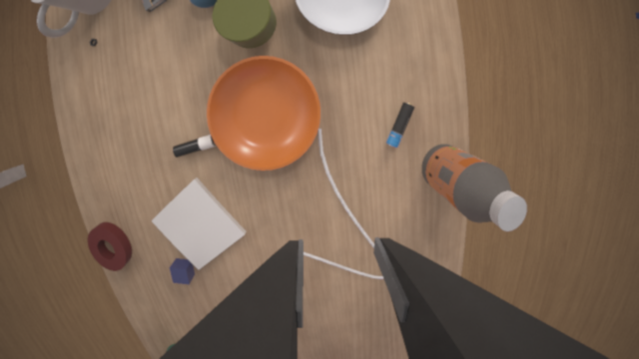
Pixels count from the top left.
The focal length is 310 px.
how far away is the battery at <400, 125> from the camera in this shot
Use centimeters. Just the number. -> 31.8
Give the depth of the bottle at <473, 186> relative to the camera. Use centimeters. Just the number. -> 23.8
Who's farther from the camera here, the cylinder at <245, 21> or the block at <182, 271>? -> block
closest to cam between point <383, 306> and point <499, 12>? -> point <383, 306>
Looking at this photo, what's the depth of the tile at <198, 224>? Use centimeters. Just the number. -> 35.1
